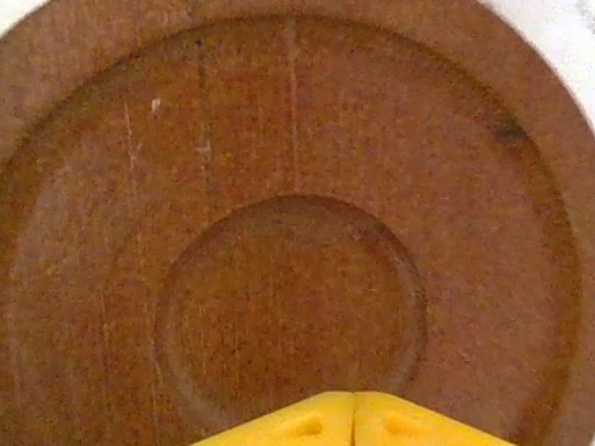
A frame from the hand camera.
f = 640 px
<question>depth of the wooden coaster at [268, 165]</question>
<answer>0.093 metres</answer>
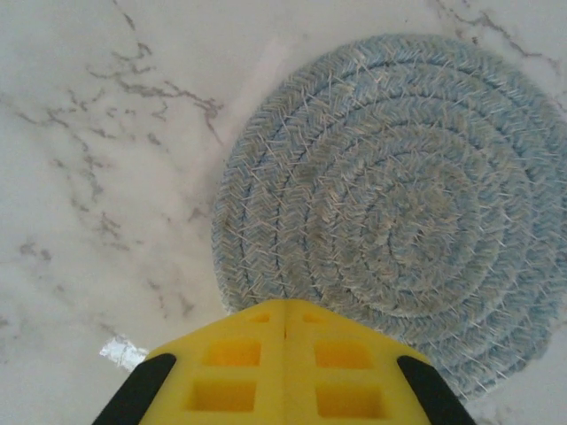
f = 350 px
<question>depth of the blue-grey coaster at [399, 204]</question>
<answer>0.099 metres</answer>
